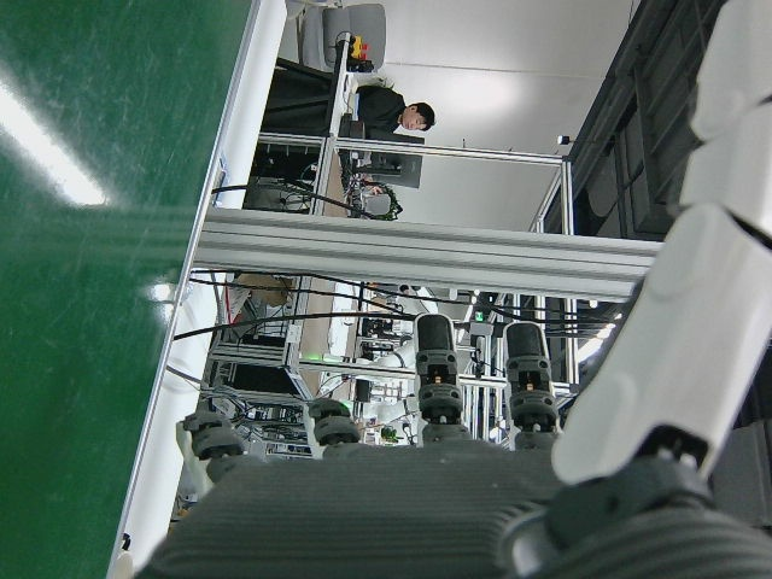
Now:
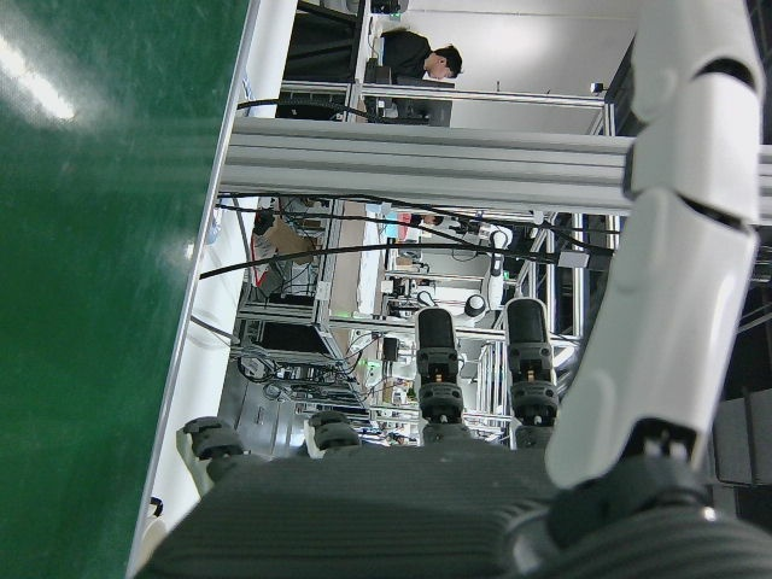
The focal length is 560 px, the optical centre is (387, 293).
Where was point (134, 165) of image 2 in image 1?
[131, 282]
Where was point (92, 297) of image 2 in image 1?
[100, 377]
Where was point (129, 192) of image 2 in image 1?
[127, 301]
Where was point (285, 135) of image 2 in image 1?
[250, 222]
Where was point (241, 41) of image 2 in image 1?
[213, 166]
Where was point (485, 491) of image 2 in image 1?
on the gripper
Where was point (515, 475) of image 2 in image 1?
on the gripper
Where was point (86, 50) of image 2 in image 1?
[106, 220]
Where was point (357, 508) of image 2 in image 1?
on the gripper
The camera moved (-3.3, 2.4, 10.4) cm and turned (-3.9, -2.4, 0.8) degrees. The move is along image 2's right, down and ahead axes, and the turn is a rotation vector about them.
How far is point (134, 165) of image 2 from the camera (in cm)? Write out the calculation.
Same point in image 1: (131, 282)
Lens distortion: small
Without the rotation = (131, 282) rotated by (3.9, 2.4, -0.8) degrees = (158, 248)
Shift in y = 248 - 165 = 83 px
Pixels from centre = 248 - 293 = -45 px
Depth = (focal length × move down - pixels from centre × move ahead) / shift = (560 × 2.4 - (-45) × 10.4) / 83 = (1344 - (-468)) / 83 = 1812 / 83 = 21.8 cm
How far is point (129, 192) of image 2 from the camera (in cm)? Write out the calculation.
Same point in image 1: (127, 301)
Lens distortion: small
Without the rotation = (127, 301) rotated by (3.9, 2.4, -0.8) degrees = (155, 266)
Shift in y = 266 - 192 = 74 px
Pixels from centre = 266 - 293 = -27 px
Depth = (focal length × move down - pixels from centre × move ahead) / shift = (560 × 2.4 - (-27) × 10.4) / 74 = (1344 - (-280.8)) / 74 = 1624.8 / 74 = 22.0 cm
